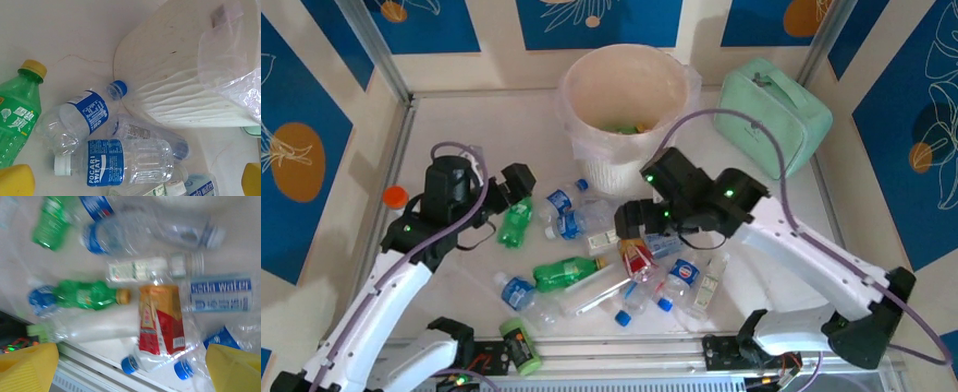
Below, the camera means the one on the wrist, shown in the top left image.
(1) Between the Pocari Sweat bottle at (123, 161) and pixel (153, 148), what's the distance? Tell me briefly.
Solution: 2 in or so.
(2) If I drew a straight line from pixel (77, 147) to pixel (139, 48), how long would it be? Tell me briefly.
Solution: Approximately 7 in.
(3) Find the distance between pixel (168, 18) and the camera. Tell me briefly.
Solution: The camera is 11 in from pixel (168, 18).
